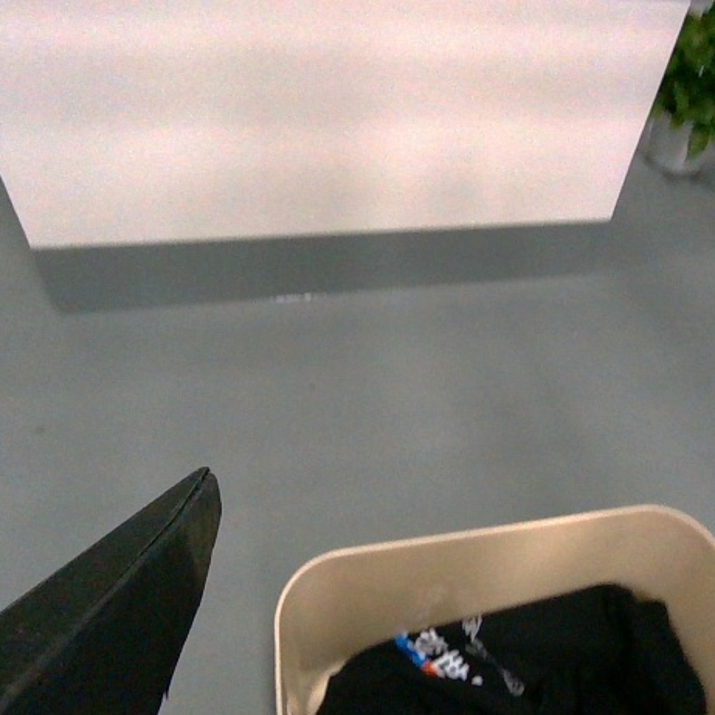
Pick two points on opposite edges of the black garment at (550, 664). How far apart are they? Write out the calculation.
Physical size ~ 30.4 cm
Edges: (346, 664), (687, 664)
Size in pixels = 687 - 346 = 341 px
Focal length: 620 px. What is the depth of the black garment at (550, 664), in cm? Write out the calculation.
Depth = focal length * physical size / size in pixels = 620 * 30.4 / 341 = 55.3 cm
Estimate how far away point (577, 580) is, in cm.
59.7
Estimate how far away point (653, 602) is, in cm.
58.2
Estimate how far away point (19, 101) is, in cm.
70.4
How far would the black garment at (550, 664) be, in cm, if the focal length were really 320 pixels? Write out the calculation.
Depth = focal length * physical size / size in pixels = 320 * 30.4 / 341 = 28.5 cm
